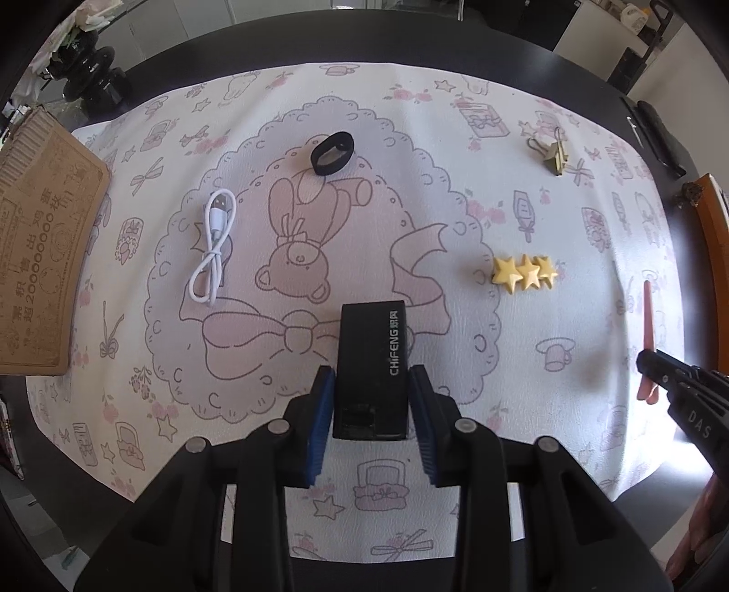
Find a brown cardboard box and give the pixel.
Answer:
[41,246]

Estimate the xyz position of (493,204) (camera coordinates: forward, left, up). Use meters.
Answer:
(0.202, -0.099, 0.078)

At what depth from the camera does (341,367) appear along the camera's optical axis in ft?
0.394

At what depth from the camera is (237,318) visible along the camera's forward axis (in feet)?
0.602

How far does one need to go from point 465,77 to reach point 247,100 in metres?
0.246

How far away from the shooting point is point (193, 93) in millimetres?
226

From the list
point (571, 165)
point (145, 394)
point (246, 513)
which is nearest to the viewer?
point (246, 513)

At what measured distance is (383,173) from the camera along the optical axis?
0.669 feet

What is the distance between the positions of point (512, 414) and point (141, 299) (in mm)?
318

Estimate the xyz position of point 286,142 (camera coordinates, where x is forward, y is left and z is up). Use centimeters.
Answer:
(20.9, 7.5, 13.9)

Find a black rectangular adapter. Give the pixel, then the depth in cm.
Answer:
[371,364], 12.0 cm

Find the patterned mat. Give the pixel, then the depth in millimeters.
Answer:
[205, 406], 172 millimeters

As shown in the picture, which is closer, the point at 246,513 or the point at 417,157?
the point at 246,513

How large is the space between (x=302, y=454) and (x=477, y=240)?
18.5cm

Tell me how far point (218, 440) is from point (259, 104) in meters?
0.312

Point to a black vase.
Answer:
(93,75)

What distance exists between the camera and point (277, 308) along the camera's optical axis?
185 mm

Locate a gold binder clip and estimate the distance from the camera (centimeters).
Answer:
(553, 153), 20.6 centimeters

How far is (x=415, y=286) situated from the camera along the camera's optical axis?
0.622ft

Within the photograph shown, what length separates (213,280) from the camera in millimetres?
186

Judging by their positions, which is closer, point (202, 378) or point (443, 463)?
point (443, 463)

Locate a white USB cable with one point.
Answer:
(212, 246)

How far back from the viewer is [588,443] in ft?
0.558
